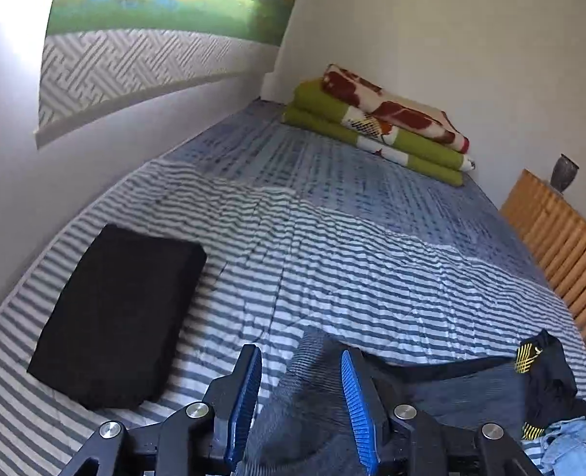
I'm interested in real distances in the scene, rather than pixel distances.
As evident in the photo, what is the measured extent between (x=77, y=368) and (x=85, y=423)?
59 mm

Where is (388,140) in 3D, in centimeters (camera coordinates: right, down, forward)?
(39.7, -42.0, 117.1)

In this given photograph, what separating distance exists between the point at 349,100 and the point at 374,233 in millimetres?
796

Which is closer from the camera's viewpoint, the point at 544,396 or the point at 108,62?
the point at 544,396

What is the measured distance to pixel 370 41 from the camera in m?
1.368

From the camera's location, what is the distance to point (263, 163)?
0.761 meters

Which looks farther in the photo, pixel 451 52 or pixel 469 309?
pixel 451 52

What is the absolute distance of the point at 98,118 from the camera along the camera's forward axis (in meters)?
0.432

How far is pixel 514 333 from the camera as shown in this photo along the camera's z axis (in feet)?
1.491

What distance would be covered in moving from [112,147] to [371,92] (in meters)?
1.015

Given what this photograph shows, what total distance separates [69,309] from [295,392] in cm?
26.8

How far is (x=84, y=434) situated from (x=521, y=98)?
223.2cm

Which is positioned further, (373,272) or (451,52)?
(451,52)

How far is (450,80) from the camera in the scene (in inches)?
54.43

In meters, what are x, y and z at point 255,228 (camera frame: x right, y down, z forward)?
(-0.064, -0.018, 0.513)

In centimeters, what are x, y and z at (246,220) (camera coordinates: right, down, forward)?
(-8.1, -3.1, 52.4)

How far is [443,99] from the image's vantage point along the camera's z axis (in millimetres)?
1453

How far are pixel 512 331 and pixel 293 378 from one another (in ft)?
1.528

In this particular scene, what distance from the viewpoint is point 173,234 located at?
0.447m

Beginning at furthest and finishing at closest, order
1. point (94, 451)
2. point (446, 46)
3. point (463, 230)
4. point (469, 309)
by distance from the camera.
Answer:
point (446, 46), point (463, 230), point (469, 309), point (94, 451)

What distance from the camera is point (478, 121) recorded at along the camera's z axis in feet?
4.788

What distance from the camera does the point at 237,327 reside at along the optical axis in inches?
13.53

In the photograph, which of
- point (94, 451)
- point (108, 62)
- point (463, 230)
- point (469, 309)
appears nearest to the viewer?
point (94, 451)
